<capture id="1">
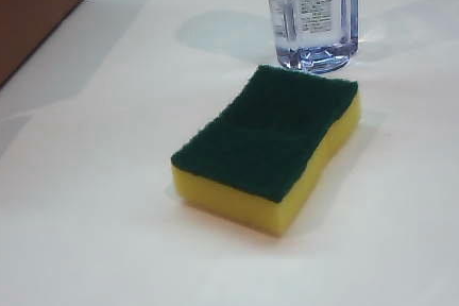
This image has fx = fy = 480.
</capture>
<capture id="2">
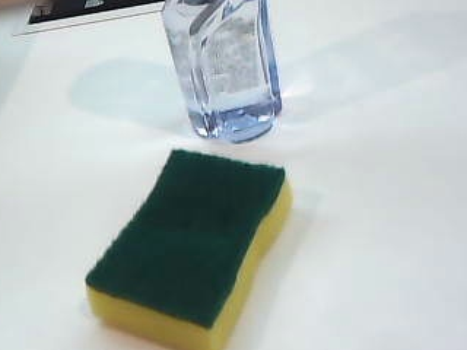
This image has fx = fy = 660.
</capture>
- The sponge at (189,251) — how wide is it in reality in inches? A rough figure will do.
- 3 in
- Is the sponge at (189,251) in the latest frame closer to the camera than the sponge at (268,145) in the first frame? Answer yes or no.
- no
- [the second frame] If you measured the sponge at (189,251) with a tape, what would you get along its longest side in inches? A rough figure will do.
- 4 in
